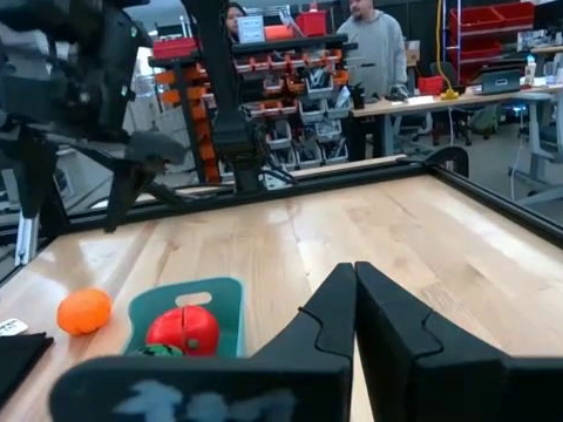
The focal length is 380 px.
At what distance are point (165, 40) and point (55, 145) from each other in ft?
7.526

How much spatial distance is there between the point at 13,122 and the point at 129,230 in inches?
14.01

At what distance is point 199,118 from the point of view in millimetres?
2538

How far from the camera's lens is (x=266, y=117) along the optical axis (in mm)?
2166

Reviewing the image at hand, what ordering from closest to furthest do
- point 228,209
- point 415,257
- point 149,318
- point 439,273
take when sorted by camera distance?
point 149,318
point 439,273
point 415,257
point 228,209

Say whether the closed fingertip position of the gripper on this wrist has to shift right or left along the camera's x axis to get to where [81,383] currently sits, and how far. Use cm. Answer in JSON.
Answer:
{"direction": "left", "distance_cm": 3.9}

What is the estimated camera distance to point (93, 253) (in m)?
0.625

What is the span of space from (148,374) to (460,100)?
247.8 centimetres

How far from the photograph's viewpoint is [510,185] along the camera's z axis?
2.575 m

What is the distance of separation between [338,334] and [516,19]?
4.420 meters

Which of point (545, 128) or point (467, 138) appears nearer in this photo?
point (545, 128)

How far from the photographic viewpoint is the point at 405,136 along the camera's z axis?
333.6cm

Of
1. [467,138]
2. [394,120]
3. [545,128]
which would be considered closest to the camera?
[545,128]

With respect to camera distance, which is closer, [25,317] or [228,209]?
[25,317]

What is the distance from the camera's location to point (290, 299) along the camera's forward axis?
417 mm

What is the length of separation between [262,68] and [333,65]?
1.309 feet

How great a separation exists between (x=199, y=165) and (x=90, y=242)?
2015mm

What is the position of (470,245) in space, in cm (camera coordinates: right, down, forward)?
(23.9, 4.4, 45.8)

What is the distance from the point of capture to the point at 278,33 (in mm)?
2111

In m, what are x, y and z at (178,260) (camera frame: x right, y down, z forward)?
(-0.145, 0.071, 0.554)

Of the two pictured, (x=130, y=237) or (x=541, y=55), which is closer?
(x=130, y=237)

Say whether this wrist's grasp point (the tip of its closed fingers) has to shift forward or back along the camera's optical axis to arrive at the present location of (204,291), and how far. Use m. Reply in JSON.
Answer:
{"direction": "forward", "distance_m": 0.258}

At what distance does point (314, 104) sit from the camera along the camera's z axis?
217.4 centimetres

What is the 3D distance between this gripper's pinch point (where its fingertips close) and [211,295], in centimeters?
27.9

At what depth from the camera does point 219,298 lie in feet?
1.195

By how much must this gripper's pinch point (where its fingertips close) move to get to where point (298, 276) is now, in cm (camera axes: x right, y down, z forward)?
(0.1, 6.0, 35.2)

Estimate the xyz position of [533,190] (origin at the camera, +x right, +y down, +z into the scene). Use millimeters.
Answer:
(1722, -141, 2437)
